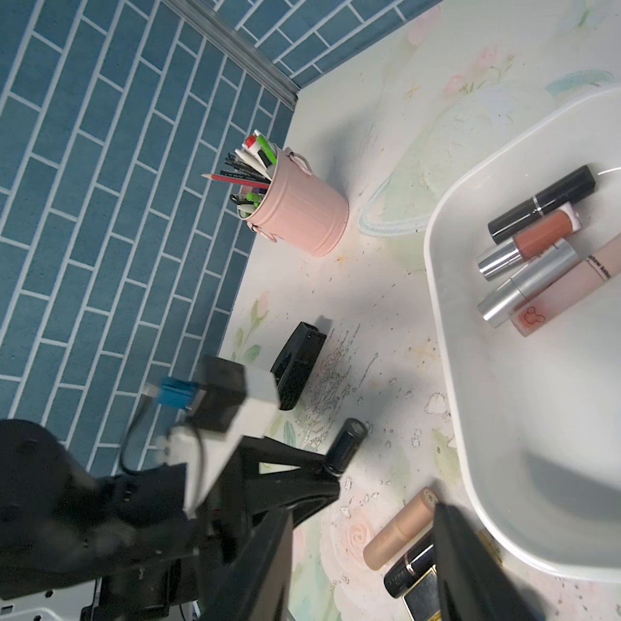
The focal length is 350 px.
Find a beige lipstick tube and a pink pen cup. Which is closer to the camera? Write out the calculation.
Beige lipstick tube: at (415, 516), depth: about 28.0 cm
Pink pen cup: at (301, 214), depth: about 43.9 cm
Comparison: 28.0 < 43.9
Closer: beige lipstick tube
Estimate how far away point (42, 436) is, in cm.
16.2
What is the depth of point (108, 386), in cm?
63.3
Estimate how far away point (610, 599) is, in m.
0.201
